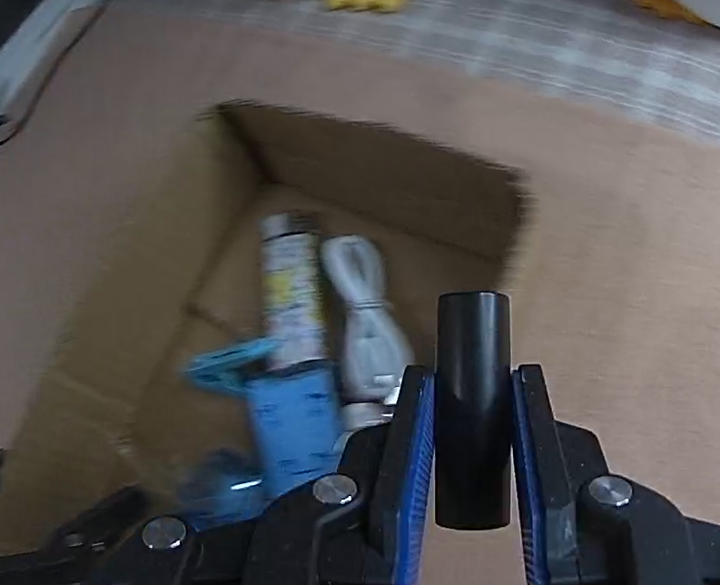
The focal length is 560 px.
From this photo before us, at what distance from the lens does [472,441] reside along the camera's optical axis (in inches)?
4.38

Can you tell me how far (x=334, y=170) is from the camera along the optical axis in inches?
10.03

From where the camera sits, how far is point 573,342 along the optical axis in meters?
0.218

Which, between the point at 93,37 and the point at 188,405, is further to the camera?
the point at 93,37

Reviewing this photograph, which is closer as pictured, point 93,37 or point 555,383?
point 555,383

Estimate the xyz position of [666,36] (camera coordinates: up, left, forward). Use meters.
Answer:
(0.144, -0.168, 0.256)

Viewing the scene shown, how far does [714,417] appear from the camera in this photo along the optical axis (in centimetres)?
18.5

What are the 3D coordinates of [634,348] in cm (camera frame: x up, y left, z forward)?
(-2.5, -11.0, 20.7)

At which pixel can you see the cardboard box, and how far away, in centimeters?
(379,172), 23.3 centimeters

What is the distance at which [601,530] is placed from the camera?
7.0 cm

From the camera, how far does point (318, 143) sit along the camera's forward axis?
0.800 ft

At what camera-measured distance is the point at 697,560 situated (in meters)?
0.056

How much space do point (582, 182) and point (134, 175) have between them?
0.936ft

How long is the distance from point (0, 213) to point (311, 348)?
0.367 metres

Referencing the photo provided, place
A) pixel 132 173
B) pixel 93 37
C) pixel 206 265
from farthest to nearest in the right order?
pixel 93 37 → pixel 132 173 → pixel 206 265

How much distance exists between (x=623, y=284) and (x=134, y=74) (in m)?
0.398

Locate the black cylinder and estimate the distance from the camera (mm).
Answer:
[471,412], 112 mm

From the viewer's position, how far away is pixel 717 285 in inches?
7.92

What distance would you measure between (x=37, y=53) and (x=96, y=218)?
0.321 m
